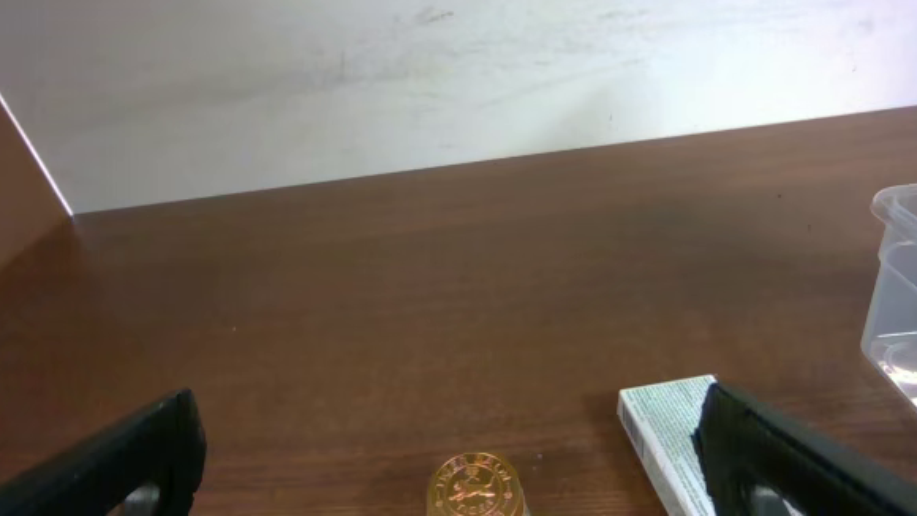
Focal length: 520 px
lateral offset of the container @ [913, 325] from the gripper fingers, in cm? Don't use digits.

Right twenty-three centimetres.

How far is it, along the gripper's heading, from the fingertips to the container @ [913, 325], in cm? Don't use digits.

Fourteen centimetres.

